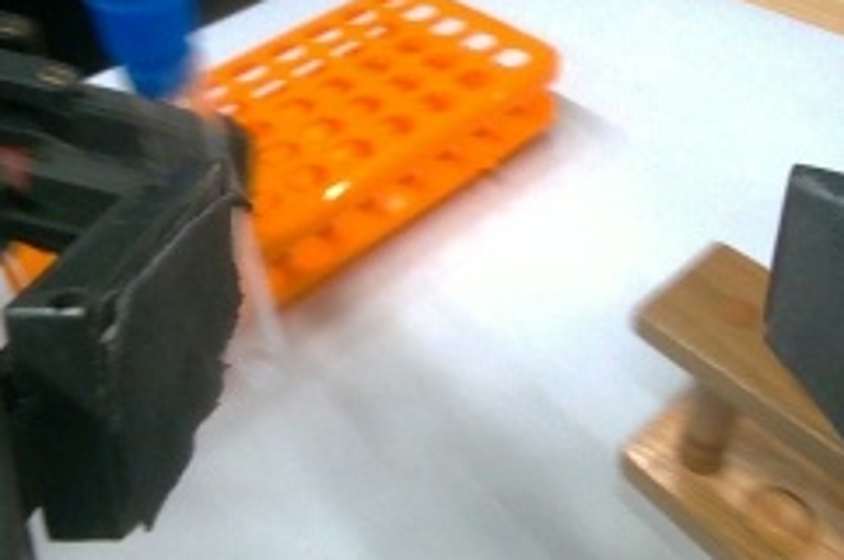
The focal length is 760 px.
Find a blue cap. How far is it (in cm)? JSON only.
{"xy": [141, 1], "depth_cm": 13.8}
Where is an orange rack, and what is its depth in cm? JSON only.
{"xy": [386, 99], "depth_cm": 33.9}
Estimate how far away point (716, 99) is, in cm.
38.4
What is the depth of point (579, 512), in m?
0.239
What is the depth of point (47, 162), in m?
0.146
